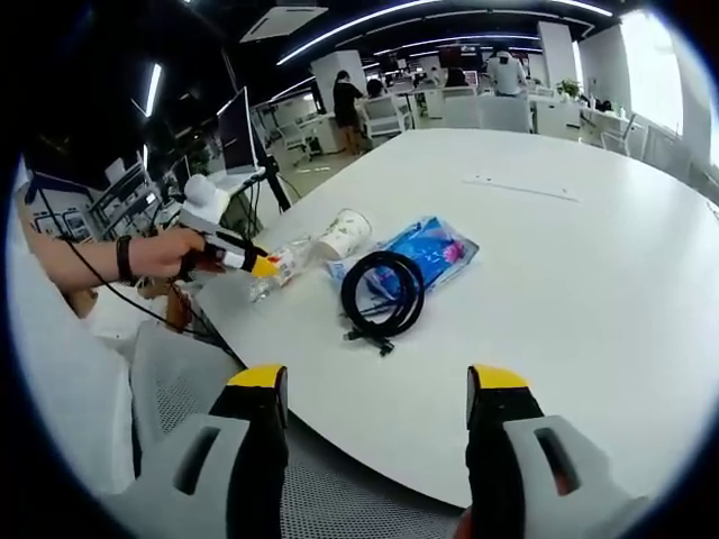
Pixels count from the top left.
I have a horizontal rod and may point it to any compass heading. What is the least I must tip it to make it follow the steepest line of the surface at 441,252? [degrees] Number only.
20
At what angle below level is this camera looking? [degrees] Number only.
40
